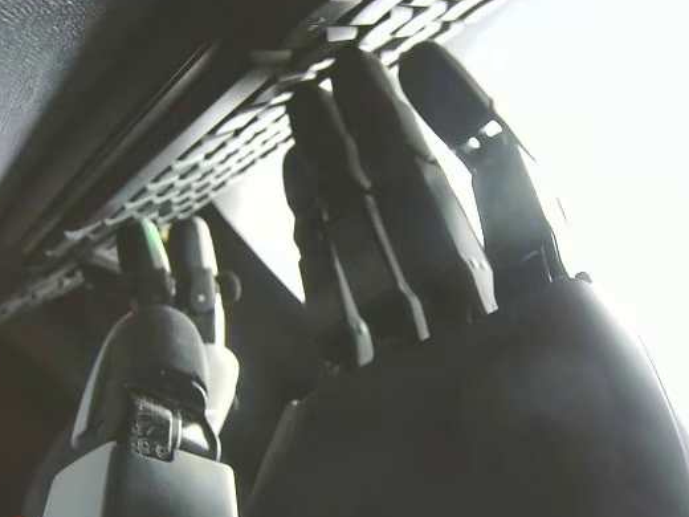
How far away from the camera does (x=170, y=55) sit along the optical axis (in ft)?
0.36

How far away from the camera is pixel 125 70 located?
4.62 inches

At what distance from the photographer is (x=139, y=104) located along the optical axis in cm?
12.1

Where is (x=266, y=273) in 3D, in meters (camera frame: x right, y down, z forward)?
(-0.128, 0.026, 0.727)

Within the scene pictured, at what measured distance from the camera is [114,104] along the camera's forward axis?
0.12m

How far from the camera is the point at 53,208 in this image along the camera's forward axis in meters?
0.17

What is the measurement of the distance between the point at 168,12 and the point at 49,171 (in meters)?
0.08

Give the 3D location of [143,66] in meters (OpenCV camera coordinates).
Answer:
(-0.050, -0.048, 0.114)

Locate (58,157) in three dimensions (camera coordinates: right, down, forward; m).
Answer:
(-0.092, -0.032, 0.147)

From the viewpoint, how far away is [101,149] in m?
0.14

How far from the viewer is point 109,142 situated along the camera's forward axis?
0.14 metres

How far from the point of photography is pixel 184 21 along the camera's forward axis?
10.4 centimetres

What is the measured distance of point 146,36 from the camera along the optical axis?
110 millimetres
